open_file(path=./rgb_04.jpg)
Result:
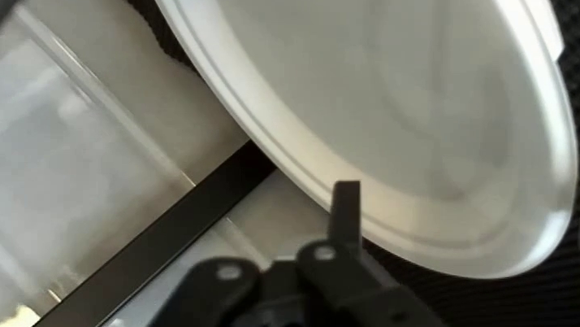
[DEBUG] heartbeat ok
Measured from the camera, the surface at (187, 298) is 110 mm away.
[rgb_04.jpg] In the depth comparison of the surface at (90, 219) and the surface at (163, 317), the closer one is the surface at (163, 317).
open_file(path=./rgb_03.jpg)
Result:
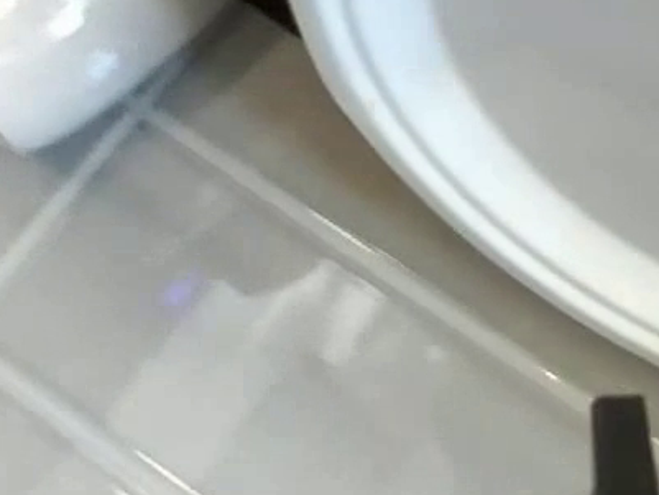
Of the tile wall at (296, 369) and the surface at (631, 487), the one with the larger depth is the tile wall at (296, 369).
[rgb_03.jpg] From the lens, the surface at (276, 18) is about 452 mm away.
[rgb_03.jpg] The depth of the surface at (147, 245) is 439 mm.
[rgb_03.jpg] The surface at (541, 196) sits 340 mm from the camera.
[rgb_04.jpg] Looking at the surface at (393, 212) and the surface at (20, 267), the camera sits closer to the surface at (393, 212).
